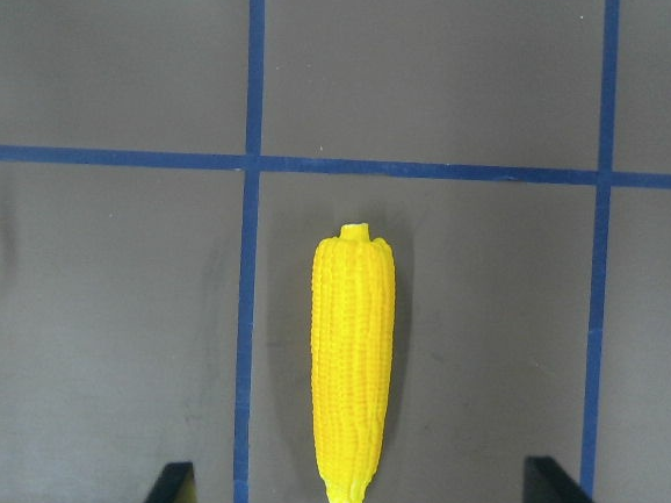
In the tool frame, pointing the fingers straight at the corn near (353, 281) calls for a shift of 1 cm right and 4 cm up.
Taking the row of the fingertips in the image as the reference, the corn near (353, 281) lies above it.
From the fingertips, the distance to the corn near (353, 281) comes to 16 cm.
